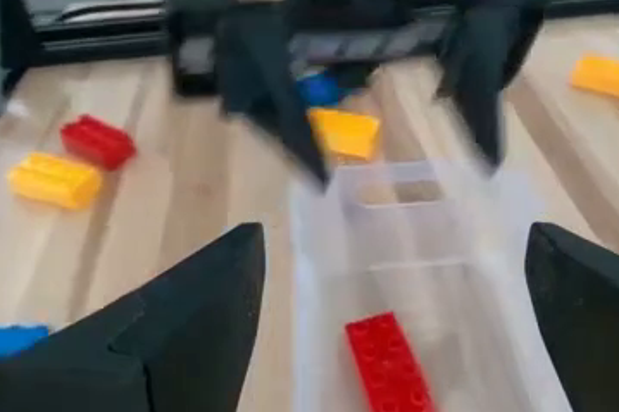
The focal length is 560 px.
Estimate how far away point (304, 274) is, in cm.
37.9
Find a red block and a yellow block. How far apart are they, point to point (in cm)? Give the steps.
Red block: at (393, 383), depth ≈ 28.8 cm
Yellow block: at (49, 178), depth ≈ 44.0 cm
Difference in the image plane ≈ 27.8 cm
Depth difference = 44.0 − 28.8 = 15.2 cm
Distance = √(difference in the image plane² + depth difference²) = √(27.8² + 15.2²) = 31.7 cm
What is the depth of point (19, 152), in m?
0.50
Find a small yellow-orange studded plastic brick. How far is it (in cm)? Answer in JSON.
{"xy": [604, 74], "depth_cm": 53.6}
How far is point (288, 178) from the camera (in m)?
0.46
